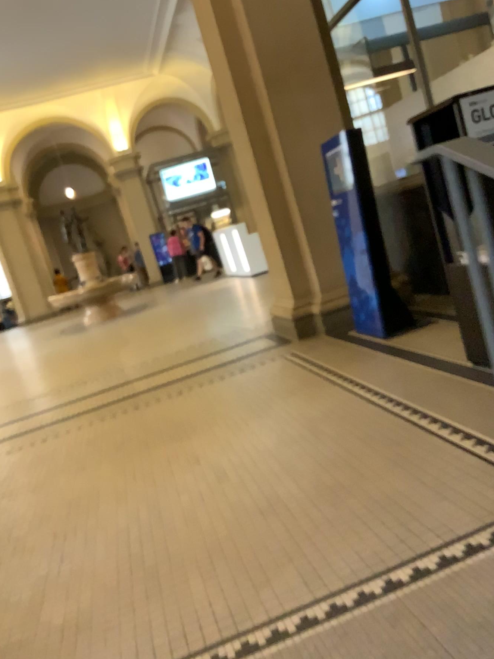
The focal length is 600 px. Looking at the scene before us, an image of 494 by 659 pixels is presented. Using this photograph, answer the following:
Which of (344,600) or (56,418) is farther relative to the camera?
(56,418)

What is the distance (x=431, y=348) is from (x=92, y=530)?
2.18 meters

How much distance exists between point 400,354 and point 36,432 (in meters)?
2.63

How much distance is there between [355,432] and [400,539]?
0.91 metres

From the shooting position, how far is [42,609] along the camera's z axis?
6.45 feet

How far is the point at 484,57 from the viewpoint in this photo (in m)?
3.79

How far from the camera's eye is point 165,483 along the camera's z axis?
2710 millimetres

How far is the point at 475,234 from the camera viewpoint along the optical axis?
0.76 metres

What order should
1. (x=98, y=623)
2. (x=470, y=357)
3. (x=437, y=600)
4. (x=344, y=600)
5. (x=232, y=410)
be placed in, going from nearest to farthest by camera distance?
(x=437, y=600) → (x=344, y=600) → (x=98, y=623) → (x=470, y=357) → (x=232, y=410)

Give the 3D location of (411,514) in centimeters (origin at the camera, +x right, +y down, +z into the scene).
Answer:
(50, 57, 186)

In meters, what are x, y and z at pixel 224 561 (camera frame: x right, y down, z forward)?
(-0.07, 0.73, 1.91)

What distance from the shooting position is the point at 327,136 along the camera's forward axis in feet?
14.4

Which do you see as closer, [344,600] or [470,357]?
[344,600]

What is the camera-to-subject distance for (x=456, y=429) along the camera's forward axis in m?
2.38

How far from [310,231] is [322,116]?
849 mm

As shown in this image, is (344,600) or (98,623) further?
(98,623)

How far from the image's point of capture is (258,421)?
3173 millimetres

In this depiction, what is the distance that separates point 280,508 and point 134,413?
2232 millimetres

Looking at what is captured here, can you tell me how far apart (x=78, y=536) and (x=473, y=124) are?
2.37 metres

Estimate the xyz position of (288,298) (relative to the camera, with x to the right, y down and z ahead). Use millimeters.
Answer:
(344, -256, 4977)

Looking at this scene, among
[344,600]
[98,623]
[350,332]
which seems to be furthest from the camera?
[350,332]

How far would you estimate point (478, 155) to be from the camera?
66cm

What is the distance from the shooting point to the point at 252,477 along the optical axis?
98.0 inches
